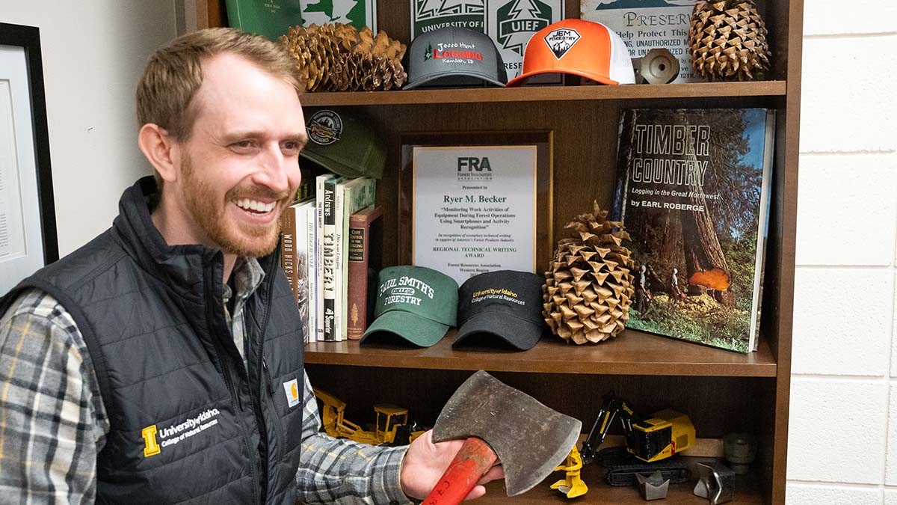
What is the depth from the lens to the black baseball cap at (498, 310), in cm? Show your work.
Edges: (457, 310), (542, 310)
Actual size across the view ≈ 17.5 cm
Size in the image = 542 - 457 = 85 px
Focal length ≈ 840 px
Depth = focal length * actual size / size in the image = 840 * 17.5 / 85 = 172.9 cm
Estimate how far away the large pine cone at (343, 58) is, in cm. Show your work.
Edges: (280, 44), (406, 45)
Actual size across the view ≈ 24.6 cm
Size in the image = sqrt((406 - 280)^2 + (45 - 44)^2) = 126 px
Depth = focal length * actual size / size in the image = 840 * 24.6 / 126 = 164.0 cm
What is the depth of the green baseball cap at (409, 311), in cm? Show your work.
Edges: (374, 308), (457, 307)
Actual size across the view ≈ 17.5 cm
Size in the image = sqrt((457 - 374)^2 + (308 - 307)^2) = 83 px
Depth = focal length * actual size / size in the image = 840 * 17.5 / 83 = 177.1 cm
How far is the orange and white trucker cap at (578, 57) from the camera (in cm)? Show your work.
Edges: (506, 83), (636, 82)
Actual size across the view ≈ 24.7 cm
Size in the image = sqrt((636 - 506)^2 + (83 - 82)^2) = 130 px
Depth = focal length * actual size / size in the image = 840 * 24.7 / 130 = 159.6 cm
